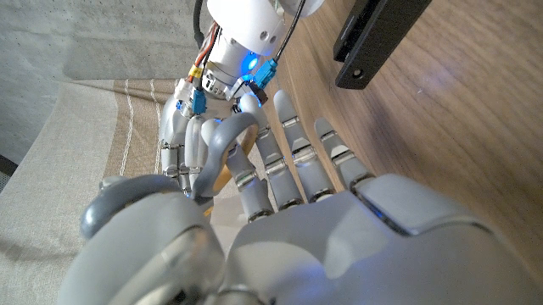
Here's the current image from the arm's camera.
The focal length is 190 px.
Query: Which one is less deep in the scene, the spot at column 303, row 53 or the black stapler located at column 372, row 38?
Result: The black stapler located at column 372, row 38
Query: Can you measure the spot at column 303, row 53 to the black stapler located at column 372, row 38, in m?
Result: 0.26 metres
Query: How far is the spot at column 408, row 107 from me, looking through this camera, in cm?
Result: 17 centimetres
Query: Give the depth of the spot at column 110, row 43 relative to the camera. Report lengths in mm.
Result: 750 millimetres
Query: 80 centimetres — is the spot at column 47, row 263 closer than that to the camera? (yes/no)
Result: Yes
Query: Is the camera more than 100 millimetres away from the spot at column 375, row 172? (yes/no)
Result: Yes
